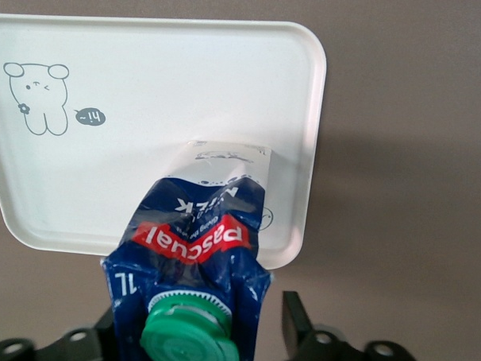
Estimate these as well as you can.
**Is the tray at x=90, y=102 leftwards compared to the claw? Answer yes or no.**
yes

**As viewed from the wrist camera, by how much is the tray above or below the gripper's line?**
up 126 mm

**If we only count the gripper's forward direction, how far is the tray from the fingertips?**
129 mm

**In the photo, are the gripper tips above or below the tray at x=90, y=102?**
below

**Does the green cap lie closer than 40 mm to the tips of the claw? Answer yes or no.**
no

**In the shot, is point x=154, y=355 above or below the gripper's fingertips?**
below

